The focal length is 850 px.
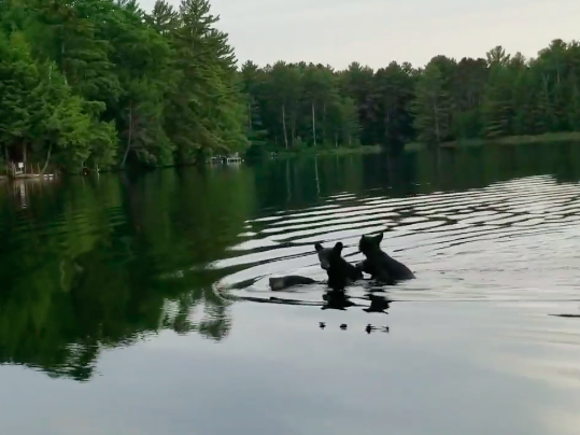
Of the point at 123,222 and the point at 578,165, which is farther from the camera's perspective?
the point at 578,165

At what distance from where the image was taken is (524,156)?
198 ft

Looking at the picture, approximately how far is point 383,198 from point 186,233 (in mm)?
9724

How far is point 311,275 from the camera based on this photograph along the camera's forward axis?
13.4m

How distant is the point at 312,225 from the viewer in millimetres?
20465

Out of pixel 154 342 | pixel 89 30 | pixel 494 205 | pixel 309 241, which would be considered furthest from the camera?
pixel 89 30

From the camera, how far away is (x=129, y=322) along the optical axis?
33.9 feet

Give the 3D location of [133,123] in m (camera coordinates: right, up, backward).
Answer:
(-13.48, 8.13, -73.22)

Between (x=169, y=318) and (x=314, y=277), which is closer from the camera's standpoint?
(x=169, y=318)

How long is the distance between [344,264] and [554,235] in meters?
5.83

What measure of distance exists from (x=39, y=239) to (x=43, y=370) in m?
12.0

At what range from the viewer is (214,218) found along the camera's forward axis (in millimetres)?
23655

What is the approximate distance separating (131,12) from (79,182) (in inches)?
1283

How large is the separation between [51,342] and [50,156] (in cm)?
5417

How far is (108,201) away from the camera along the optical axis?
1280 inches

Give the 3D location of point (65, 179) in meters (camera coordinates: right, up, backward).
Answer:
(-15.16, 2.58, -57.06)

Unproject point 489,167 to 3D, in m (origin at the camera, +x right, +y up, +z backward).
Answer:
(10.89, 2.74, -46.69)

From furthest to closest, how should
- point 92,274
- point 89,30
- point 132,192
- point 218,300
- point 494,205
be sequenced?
point 89,30
point 132,192
point 494,205
point 92,274
point 218,300

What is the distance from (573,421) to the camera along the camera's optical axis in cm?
626

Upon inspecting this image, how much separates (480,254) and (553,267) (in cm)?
171

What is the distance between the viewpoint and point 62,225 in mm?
23054

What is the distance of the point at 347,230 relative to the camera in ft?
62.5

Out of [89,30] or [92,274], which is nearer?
[92,274]
